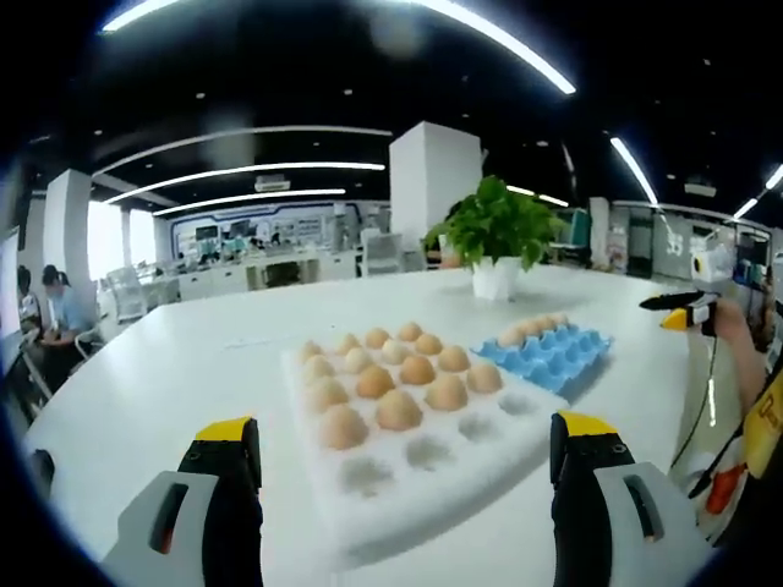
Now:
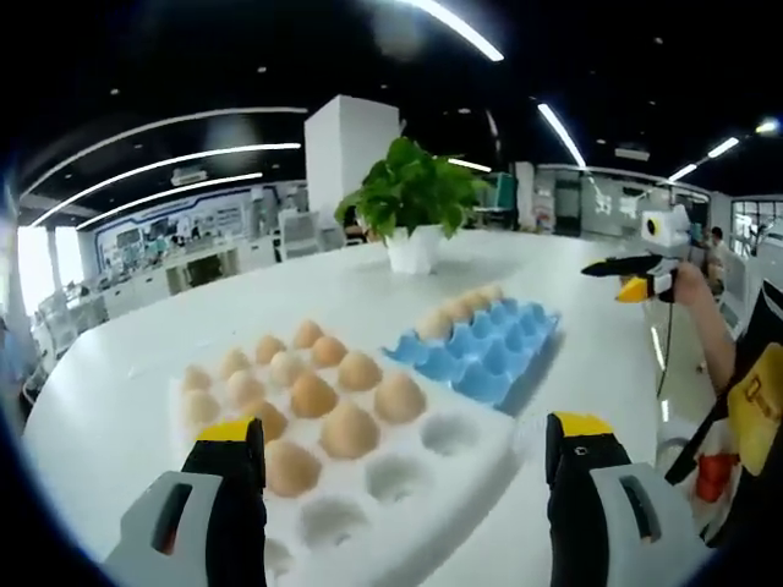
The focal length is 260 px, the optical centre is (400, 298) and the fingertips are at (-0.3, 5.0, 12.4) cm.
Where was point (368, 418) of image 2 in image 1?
[464, 387]
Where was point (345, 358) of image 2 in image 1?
[443, 350]
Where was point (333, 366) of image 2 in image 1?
[433, 354]
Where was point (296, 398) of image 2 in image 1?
[404, 371]
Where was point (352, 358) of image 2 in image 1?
[450, 351]
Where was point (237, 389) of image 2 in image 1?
[356, 360]
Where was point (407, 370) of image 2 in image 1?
[491, 362]
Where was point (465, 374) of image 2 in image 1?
[532, 372]
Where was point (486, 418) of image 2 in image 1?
[545, 400]
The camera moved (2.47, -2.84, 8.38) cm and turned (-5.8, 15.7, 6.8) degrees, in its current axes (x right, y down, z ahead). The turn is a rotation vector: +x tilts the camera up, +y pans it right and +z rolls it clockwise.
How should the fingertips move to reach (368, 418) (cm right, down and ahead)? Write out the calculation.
Same point in image 1: (464, 387)
Lens distortion: too large to triangulate
Estimated depth ≈ 17.1 cm
Right of the camera ≈ -2.3 cm
Down from the camera ≈ 8.6 cm
Offset = (right, down, depth) - fingertips = (-2.3, 8.6, 17.1) - (-0.3, 5.0, 12.4) = (-2.0, 3.6, 4.7) cm
If I closed now, would that point be between the fingertips? no
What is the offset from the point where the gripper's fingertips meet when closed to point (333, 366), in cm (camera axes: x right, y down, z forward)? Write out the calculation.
Same point in image 1: (433, 354)
Lens distortion: small
Without the rotation = (433, 354) rotated by (5.8, -15.7, -6.8) degrees = (366, 327)
Parallax in y = 327 - 366 = -39 px
Pixels from centre = 327 - 298 = 29 px
Depth = (focal length * move down - pixels from centre * move ahead) / parallax = (260 * (-2.84) - 29 * 8.38) / (-39) = (-738.4 - 243.02) / (-39) = -981.42 / (-39) = 25.2 cm
Right of the camera ≈ -6.8 cm
Down from the camera ≈ 6.9 cm
Offset = (right, down, depth) - fingertips = (-6.8, 6.9, 25.2) - (-0.3, 5.0, 12.4) = (-6.5, 1.9, 12.8) cm
If I closed now, would that point be between the fingertips? no
